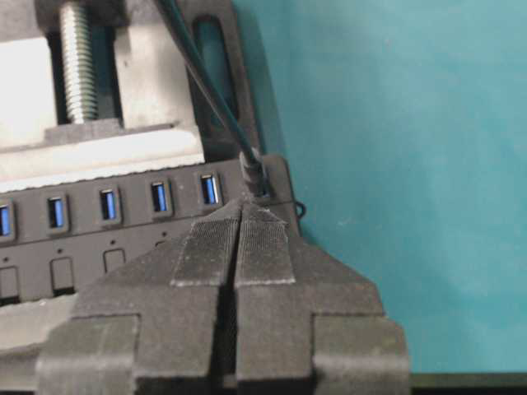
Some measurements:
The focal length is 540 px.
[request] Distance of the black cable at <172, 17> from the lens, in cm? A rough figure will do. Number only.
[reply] 11
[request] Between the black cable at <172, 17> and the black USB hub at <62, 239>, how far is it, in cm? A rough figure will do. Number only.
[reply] 13
